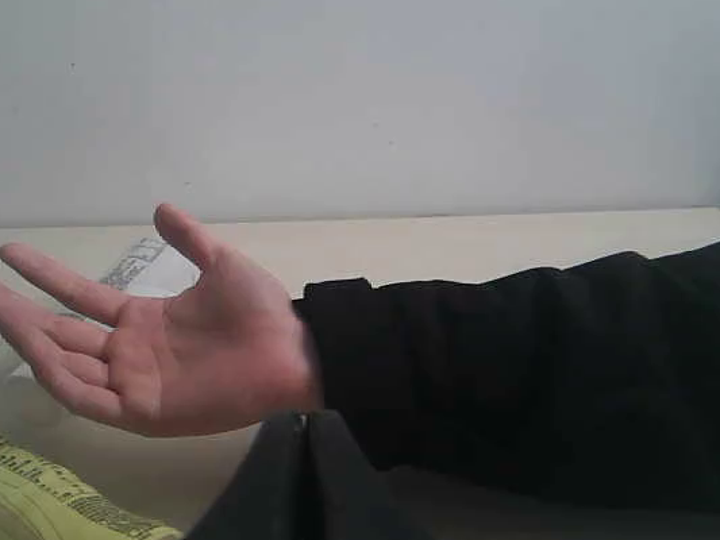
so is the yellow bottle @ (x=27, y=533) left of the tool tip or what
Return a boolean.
true
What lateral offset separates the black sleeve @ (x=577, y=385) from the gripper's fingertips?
right by 11.3 cm
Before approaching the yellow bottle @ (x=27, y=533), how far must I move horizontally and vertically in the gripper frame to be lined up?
left by 11.3 cm; down by 12.8 cm
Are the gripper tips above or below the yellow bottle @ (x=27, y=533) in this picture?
above
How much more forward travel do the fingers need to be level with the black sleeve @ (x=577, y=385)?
approx. 13.3 cm
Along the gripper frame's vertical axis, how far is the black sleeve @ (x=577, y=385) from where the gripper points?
down by 6.3 cm
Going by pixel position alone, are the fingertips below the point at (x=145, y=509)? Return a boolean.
false
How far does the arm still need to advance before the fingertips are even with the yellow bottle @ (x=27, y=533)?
approx. 12.6 cm
